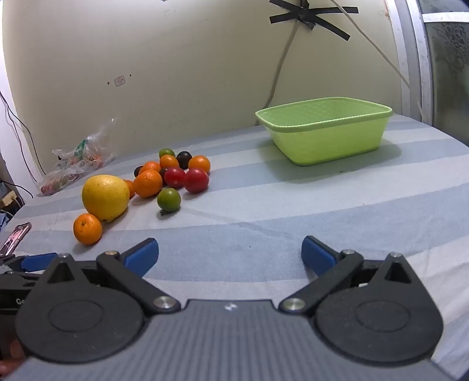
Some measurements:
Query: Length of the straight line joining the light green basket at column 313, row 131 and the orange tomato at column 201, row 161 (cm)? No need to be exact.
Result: Approx. 15 cm
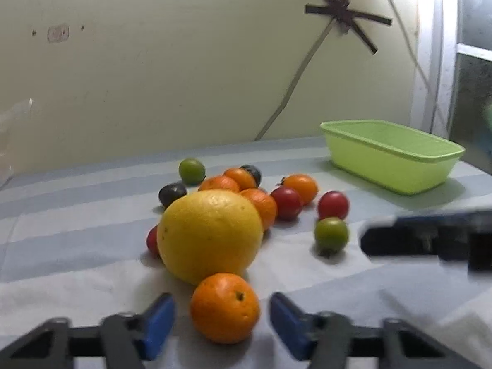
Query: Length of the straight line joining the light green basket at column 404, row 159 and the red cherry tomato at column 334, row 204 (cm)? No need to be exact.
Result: Approx. 12 cm
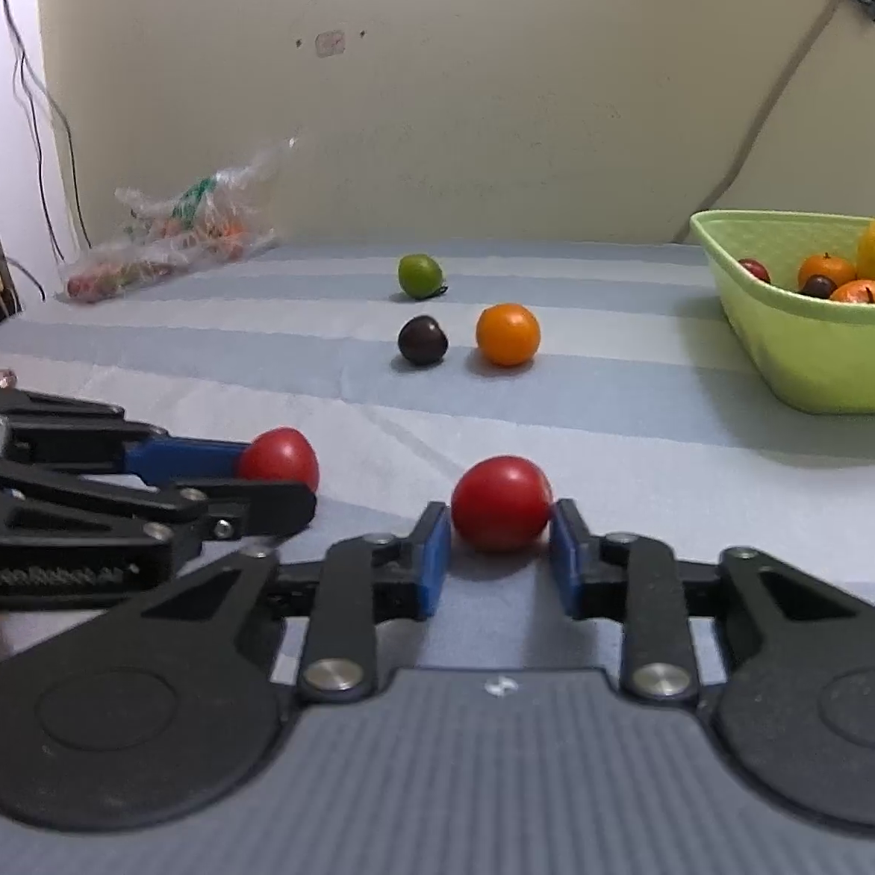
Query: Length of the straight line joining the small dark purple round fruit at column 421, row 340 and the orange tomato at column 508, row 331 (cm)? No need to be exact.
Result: Approx. 4 cm
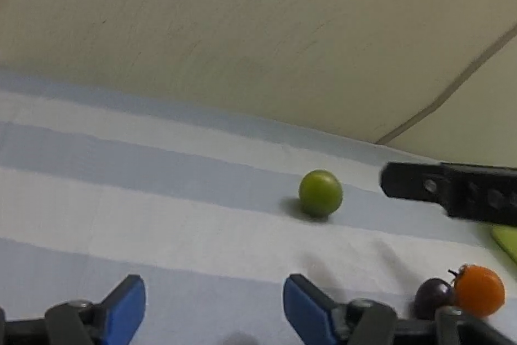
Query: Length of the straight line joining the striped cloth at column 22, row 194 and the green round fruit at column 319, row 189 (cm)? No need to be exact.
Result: Approx. 18 cm
